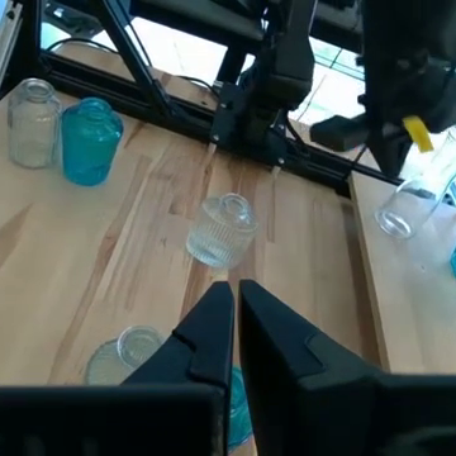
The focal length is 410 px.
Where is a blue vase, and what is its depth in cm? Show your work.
Location: (90, 120)
Endpoints: (91, 98), (91, 185)
Apparent size = 185 - 98 = 87 px
Real size ≈ 10.4 cm
Depth = focal length · real size / apparent size = 410 · 10.4 / 87 = 49.0 cm
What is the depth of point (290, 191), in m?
0.63
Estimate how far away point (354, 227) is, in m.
0.62
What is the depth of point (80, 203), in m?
0.49
